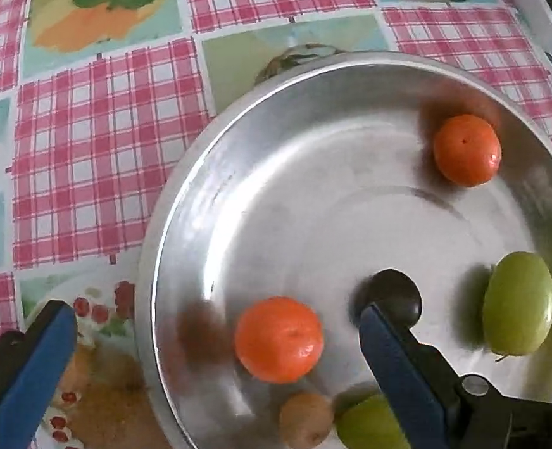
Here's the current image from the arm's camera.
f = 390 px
Prompt: Distance of the steel plate at (344, 208) from camera < 40 centimetres? True or false?
Response: True.

Prompt: What's the straight distance from pixel (325, 315) over to the steel plate at (344, 208), in centimeters?
Response: About 5.3 centimetres.

Prompt: whats closer to the camera pixel (26, 160) or the small brown fruit at (306, 420)
Response: The small brown fruit at (306, 420).

Prompt: If I drew a straight line from pixel (314, 269) to the small brown fruit at (306, 420), how long would it be, in centimeters?
Response: About 7.1 centimetres.

Prompt: Report the depth value at pixel (539, 267). [centimeters]
Response: About 15.7 centimetres.

Prompt: Distance from pixel (26, 160) to pixel (302, 93), in centimeters?
Response: About 16.2 centimetres.

